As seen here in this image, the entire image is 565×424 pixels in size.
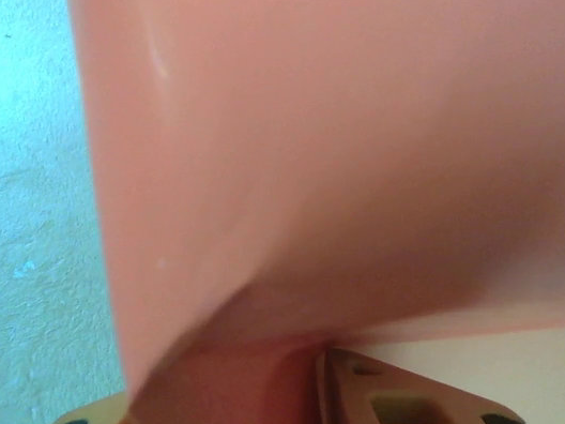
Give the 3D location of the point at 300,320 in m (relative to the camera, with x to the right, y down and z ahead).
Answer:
(0.004, 0.026, 0.100)

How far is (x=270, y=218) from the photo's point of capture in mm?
107

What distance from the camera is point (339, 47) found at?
0.115 meters

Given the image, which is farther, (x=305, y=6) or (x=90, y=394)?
(x=305, y=6)

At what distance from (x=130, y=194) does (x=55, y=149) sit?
0.92 inches

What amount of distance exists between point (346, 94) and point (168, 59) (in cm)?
5.0

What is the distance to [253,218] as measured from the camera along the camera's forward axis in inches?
4.22

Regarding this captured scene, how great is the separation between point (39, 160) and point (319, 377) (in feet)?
0.293

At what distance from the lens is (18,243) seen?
0.104 metres

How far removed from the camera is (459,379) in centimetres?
9.7

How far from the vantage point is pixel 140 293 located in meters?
0.103

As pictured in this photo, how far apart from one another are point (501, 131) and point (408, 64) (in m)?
0.030

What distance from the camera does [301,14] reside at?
11.7cm

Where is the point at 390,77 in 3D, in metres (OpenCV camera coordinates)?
(0.029, -0.036, 0.113)

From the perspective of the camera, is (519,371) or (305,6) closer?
(519,371)

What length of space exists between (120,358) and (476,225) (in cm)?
9.4

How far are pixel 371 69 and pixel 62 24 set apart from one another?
0.087 meters

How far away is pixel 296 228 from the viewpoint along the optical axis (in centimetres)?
10.6

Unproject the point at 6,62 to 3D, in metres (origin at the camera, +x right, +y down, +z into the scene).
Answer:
(-0.076, -0.041, 0.114)

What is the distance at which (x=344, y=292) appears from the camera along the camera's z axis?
0.102 m
